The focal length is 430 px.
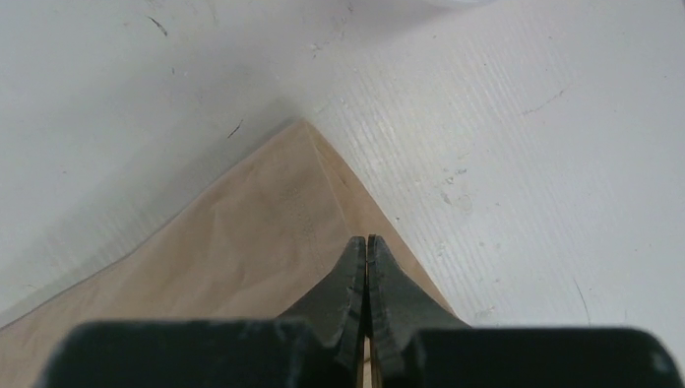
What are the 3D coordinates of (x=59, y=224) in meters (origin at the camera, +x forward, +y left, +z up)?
(0.253, 0.162, -0.017)

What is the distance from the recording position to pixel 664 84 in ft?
0.877

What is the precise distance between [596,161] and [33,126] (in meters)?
0.341

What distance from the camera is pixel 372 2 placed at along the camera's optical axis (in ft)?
0.809

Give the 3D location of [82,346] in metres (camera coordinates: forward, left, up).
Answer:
(0.034, 0.020, -0.012)

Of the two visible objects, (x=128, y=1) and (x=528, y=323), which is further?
(x=528, y=323)

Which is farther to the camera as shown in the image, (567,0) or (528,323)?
(528,323)

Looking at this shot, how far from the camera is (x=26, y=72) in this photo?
0.240m

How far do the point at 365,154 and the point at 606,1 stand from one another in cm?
18.2

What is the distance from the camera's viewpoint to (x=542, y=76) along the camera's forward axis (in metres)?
0.260

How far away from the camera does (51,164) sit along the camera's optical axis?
0.813 ft

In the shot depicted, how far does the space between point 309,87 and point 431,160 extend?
8.6 cm

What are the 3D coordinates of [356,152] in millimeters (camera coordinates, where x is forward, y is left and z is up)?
(259, -9, 26)

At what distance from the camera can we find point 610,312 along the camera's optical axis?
28.8cm

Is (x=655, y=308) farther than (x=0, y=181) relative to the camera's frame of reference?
Yes

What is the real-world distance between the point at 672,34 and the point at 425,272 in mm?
225

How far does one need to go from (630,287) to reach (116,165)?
0.344 m

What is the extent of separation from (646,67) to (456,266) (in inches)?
7.12

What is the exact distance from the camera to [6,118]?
24.3cm

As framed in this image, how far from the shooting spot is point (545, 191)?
10.68 inches

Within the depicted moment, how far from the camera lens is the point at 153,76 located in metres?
0.244
